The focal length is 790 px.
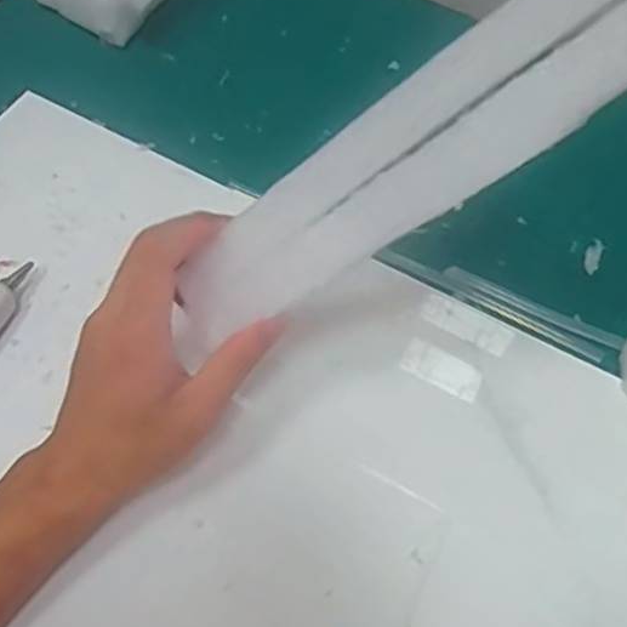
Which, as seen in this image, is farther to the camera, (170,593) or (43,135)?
(43,135)

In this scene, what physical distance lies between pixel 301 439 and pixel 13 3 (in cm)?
42.7

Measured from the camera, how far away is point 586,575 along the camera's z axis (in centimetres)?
42.4

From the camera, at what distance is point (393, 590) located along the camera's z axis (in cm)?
41.4

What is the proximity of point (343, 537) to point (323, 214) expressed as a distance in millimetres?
181

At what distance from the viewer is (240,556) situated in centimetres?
41.6

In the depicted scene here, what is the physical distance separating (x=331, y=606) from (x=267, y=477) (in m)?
0.07

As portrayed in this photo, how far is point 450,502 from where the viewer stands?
43.8 cm

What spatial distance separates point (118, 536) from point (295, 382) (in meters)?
0.13

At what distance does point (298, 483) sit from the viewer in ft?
1.43

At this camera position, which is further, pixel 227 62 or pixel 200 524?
pixel 227 62

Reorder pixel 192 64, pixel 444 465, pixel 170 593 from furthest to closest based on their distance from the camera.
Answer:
pixel 192 64
pixel 444 465
pixel 170 593

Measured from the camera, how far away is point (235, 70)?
0.60 meters

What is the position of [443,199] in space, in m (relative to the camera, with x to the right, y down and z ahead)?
(0.054, -0.048, 0.329)

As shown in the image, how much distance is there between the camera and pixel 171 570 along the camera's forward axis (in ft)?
1.34

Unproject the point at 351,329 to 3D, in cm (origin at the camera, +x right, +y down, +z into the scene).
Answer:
(2.2, 0.9, 47.5)

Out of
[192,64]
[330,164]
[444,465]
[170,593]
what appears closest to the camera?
[330,164]

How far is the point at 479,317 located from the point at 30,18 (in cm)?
41.6

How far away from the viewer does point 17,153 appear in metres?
0.53

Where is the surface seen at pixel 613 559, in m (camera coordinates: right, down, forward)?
(0.159, 0.131, 0.429)

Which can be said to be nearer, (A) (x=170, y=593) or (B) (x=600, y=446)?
(A) (x=170, y=593)

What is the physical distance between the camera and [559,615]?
1.352 feet

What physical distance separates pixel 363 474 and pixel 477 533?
0.07 m
